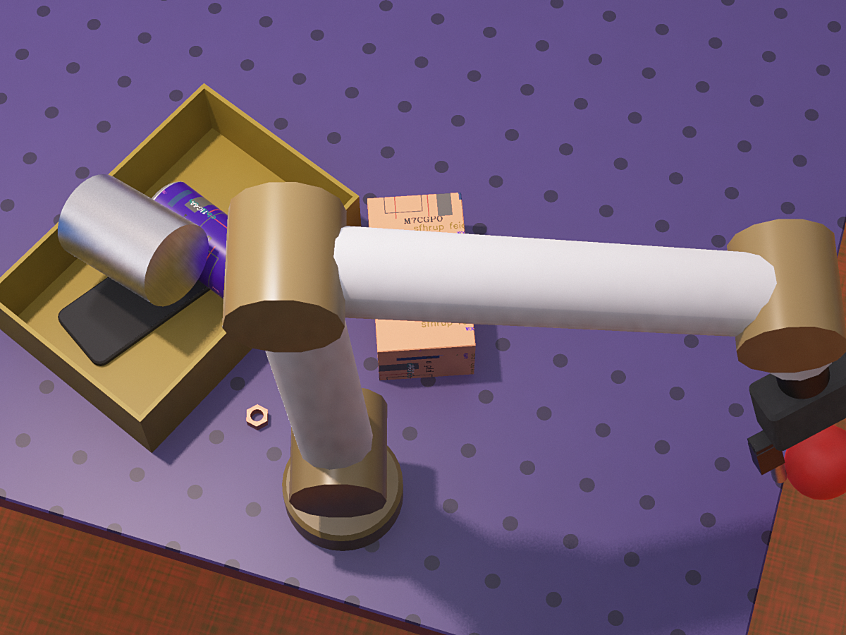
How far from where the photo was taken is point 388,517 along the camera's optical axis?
158.4cm

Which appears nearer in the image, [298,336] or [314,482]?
[298,336]

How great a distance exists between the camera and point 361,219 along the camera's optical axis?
1754 mm

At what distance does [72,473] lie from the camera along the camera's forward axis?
5.371 ft

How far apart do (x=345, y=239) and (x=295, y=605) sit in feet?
3.63

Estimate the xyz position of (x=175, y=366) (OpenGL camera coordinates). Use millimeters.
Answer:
(-234, -46, -1681)

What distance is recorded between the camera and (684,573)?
159.3cm

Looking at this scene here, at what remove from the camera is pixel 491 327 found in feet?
5.58

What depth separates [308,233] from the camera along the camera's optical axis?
3.923ft

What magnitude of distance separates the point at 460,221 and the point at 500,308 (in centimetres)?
43.8

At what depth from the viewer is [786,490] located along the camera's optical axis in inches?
90.56

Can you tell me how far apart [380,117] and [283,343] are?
622mm

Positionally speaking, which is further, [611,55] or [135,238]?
[611,55]

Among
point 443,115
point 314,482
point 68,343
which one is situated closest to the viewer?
point 314,482

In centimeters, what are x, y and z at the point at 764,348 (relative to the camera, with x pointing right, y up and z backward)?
(25.5, -2.3, -132.6)

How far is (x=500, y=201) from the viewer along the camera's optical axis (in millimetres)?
1763

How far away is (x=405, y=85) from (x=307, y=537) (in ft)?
1.64

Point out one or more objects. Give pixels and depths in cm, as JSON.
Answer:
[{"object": "mug", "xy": [133, 239], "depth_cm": 158.7}]
